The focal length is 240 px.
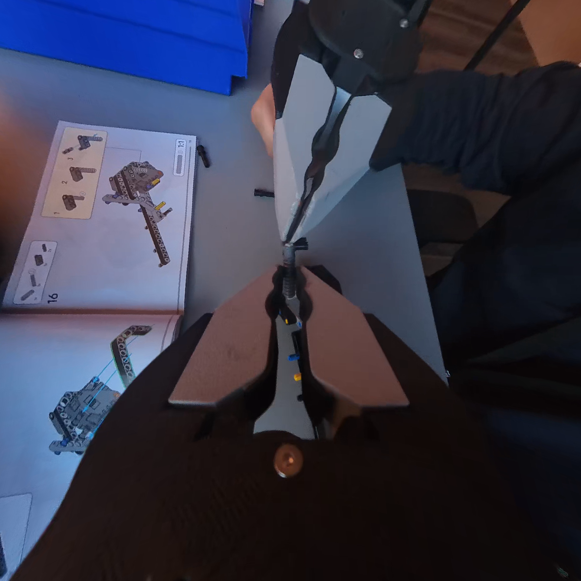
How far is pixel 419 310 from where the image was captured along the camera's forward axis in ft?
0.857

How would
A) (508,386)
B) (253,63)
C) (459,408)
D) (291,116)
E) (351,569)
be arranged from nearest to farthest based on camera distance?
(351,569) → (459,408) → (291,116) → (508,386) → (253,63)

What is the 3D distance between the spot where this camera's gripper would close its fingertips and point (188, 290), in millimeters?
112

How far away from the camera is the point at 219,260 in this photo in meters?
0.231

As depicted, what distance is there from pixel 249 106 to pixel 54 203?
0.757 ft

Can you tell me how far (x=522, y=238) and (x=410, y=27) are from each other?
223 mm

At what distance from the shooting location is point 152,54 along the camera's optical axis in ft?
0.823

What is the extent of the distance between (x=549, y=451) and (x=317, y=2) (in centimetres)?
35.9

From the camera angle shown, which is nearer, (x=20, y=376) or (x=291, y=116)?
(x=291, y=116)

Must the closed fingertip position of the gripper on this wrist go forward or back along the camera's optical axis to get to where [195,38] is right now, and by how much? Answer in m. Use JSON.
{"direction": "forward", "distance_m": 0.084}

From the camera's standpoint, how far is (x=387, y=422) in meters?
0.060

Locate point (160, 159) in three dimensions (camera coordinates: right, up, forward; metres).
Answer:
(-0.133, 0.134, 0.249)

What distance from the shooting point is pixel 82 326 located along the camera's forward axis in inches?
6.71

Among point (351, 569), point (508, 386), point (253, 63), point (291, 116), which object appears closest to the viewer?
point (351, 569)

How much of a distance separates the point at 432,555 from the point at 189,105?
375mm

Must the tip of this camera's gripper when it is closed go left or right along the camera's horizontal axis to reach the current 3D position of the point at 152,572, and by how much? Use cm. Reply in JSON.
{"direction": "left", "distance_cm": 2.1}

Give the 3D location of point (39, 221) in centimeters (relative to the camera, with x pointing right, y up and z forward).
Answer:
(-21.3, 5.8, 20.7)

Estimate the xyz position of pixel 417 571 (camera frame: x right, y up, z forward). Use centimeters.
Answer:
(1.9, -4.3, 3.7)

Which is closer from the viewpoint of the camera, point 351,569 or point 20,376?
point 351,569

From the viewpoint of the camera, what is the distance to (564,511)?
0.628ft

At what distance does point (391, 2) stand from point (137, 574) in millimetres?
256

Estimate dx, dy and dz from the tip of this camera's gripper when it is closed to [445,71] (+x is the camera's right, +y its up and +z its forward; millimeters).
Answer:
(178, 236, 128)

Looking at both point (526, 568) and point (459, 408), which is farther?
point (459, 408)

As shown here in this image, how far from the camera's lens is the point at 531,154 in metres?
0.272

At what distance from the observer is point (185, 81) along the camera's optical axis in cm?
27.6

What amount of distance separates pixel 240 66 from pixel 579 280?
38.2cm

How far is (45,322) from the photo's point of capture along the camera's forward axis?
0.554ft
